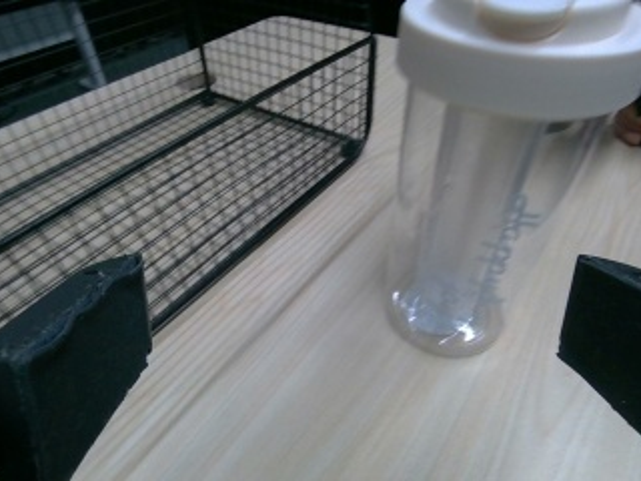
How far is the point at <257, 149> beyond the point at <603, 221> as seen from the camera? Give it in inches. Format: JSON
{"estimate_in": 3.3}
Tell me the distance between the camera and the point at <385, 301>. Give it in inches. Format: JSON
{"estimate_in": 10.7}
What's the z-distance of the point at <241, 81> from the camera? Give it in inches. Format: JSON
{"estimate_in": 20.2}
Are the camera and the point at <619, 227> separated by more than 7.1 inches? Format: JSON
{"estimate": true}
I want to know how far the point at <241, 81> is from the point at <619, 227>. Give it in inches. Format: JSON
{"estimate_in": 16.1}
